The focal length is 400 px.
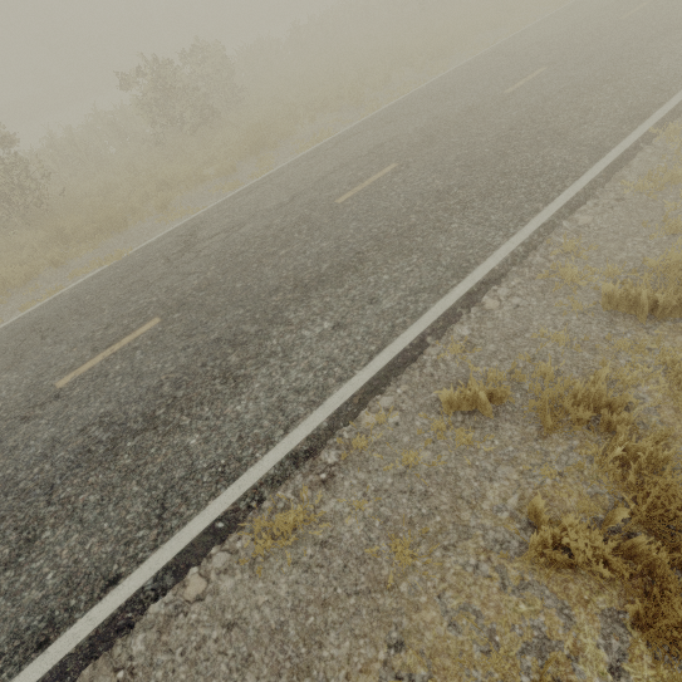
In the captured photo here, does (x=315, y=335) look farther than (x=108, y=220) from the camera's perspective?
No

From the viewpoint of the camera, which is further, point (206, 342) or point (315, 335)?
point (206, 342)

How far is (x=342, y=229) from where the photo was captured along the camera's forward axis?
7.33 m

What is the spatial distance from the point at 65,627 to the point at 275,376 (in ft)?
10.2

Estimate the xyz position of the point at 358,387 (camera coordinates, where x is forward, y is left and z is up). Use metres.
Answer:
(4.67, -0.20, -0.55)

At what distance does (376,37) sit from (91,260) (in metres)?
19.1

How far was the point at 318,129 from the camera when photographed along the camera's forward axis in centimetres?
1325

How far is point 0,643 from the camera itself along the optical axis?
11.1 ft

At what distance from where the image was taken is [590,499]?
335cm

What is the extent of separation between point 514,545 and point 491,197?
5.66 metres

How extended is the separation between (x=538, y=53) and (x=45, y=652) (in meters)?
16.4

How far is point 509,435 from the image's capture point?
395cm

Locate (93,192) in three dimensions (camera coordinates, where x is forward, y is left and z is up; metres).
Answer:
(13.41, 8.16, 4.84)

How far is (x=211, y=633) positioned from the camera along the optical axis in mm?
3232

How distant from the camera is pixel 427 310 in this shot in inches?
210

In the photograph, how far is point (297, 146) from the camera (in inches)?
494

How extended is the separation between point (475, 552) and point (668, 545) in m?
1.35

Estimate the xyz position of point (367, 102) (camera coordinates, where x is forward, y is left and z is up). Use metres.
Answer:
(13.98, -0.87, 7.94)

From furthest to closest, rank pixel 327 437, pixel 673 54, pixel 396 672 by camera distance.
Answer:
pixel 673 54 → pixel 327 437 → pixel 396 672

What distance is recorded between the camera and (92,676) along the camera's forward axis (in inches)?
124

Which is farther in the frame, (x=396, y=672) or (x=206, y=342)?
(x=206, y=342)

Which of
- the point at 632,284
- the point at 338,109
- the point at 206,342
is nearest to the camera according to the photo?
the point at 632,284
